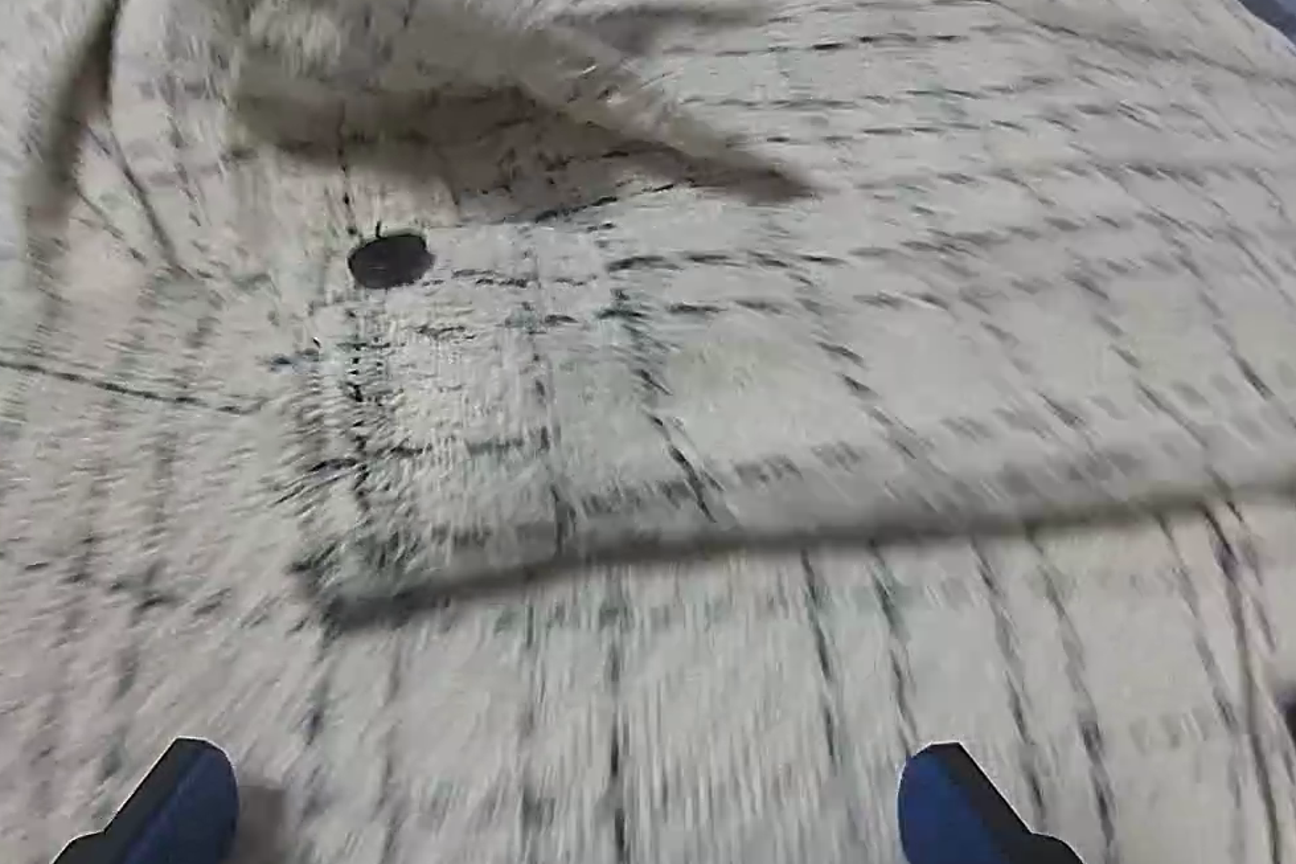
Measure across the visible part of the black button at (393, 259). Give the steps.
Actual size ≈ 1.8 cm
Edge pixels: (348, 269), (431, 252)
Size in the image = √((431 − 348)² + (269 − 252)²) = 85 px
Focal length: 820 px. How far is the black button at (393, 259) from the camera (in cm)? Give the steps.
Distance = focal length × actual size / size in the image = 820 × 1.8 / 85 = 17.4 cm
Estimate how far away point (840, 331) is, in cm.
15.1
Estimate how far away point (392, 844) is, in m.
0.109
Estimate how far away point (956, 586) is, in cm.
12.7
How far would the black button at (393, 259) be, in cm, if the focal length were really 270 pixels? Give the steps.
Distance = focal length × actual size / size in the image = 270 × 1.8 / 85 = 5.7 cm
